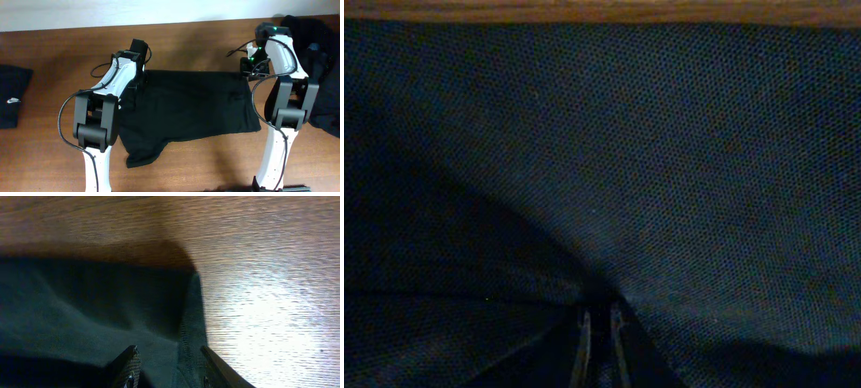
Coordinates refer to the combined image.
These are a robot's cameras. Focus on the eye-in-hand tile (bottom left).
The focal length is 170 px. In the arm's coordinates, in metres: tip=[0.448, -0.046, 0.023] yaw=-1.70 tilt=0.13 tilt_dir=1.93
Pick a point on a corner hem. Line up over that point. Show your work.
Corner hem: at (187, 328)
Going straight down, the gripper lands at: (173, 323)
Gap right in the image ≈ 0.010 m
Gap up in the image ≈ -0.005 m
Image right, in the arm's axes = (cos(yaw), sin(yaw)) = (cos(-1.70), sin(-1.70)) = (-0.129, -0.992)
Image up, in the arm's axes = (-sin(yaw), cos(yaw)) = (0.992, -0.129)
Move = gap right × image right + gap up × image up = 0.010 × (-0.129, -0.992) + (-0.005) × (0.992, -0.129) = (-0.006, -0.009) m
New position = tip + move = (0.448, -0.046) + (-0.006, -0.009) = (0.442, -0.055) m
Distance to move = √((-0.006)² + (-0.009)²) = 0.011 m
Lined up to begin with (within 0.02 m)? 0.011 < 0.02, so yes
